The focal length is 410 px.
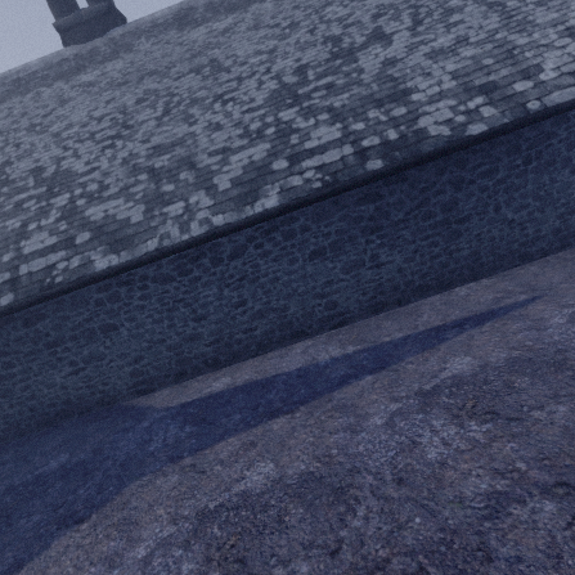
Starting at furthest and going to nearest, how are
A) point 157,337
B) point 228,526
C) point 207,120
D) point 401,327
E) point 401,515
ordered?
point 207,120 > point 157,337 > point 401,327 > point 228,526 > point 401,515

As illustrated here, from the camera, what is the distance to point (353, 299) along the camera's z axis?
348 inches

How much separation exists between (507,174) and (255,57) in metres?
6.97

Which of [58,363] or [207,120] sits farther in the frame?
[207,120]

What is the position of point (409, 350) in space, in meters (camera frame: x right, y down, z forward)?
(2.12, 1.11, 7.00)

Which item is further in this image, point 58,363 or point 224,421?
point 58,363

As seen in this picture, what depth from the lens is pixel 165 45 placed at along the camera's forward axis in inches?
497

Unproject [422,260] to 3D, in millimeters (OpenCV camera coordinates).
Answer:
(2860, -545, 8669)

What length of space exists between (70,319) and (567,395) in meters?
8.91

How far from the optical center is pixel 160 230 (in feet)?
28.1

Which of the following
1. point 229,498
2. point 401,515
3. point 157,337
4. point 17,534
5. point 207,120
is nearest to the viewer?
point 401,515

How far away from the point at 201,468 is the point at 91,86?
11.4 metres

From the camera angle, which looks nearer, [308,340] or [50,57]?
[308,340]

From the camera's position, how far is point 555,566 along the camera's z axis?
9.96 ft

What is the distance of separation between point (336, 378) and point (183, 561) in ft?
11.7

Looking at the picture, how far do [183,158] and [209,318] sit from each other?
372cm

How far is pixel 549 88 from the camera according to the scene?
8072 mm

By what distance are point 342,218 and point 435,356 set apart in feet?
11.1

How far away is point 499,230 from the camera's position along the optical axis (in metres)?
8.55

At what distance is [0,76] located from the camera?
44.1ft

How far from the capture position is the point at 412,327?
7798 mm

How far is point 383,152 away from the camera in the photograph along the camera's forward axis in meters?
8.23

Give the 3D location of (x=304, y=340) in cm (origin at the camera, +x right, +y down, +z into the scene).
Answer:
(38, 119, 905)
